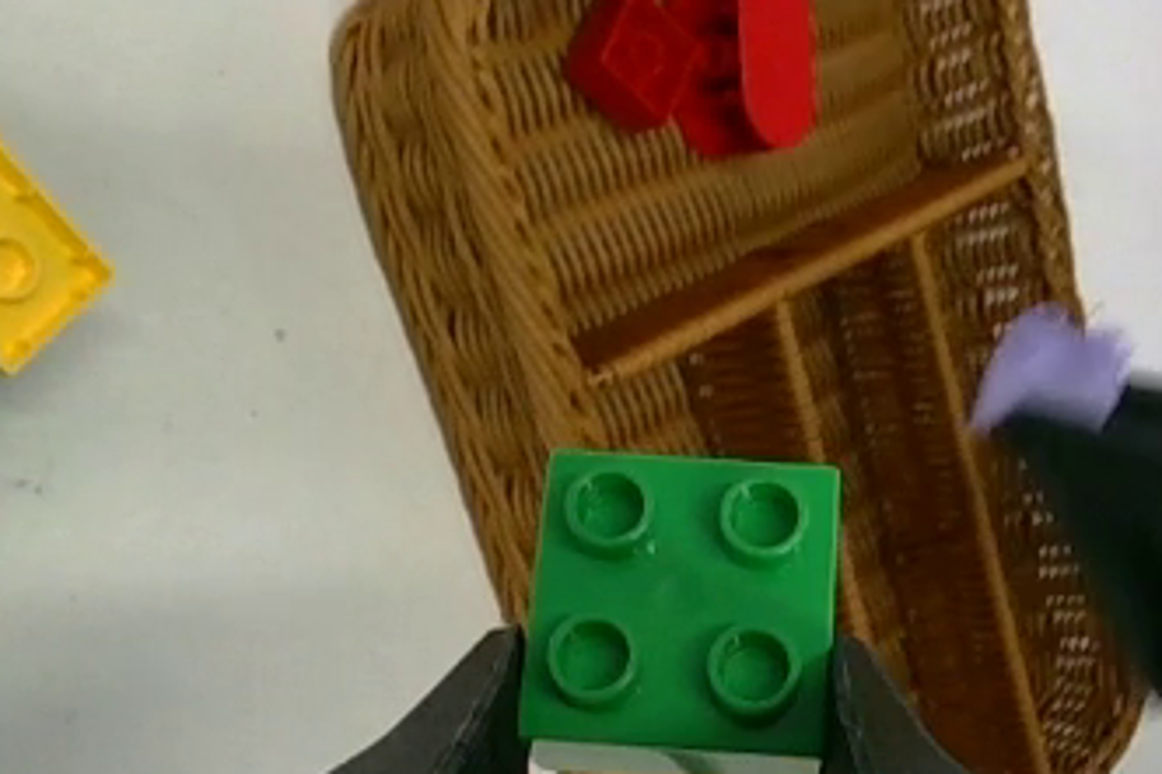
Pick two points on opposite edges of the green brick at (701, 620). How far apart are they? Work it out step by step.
Real span ≈ 3.2 cm
Opposite edges: (530, 610), (834, 629)
Span in pixels = √((834 - 530)² + (629 - 610)²) = 305 px
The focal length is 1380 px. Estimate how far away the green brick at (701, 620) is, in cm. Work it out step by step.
Distance from the camera = focal length · real span / span in pixels = 1380 · 3.2 / 305 = 14.5 cm
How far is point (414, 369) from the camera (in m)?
0.403
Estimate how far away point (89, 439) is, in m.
0.332
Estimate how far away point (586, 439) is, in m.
0.373
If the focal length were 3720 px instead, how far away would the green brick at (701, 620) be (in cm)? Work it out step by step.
Distance from the camera = focal length · real span / span in pixels = 3720 · 3.2 / 305 = 39.0 cm
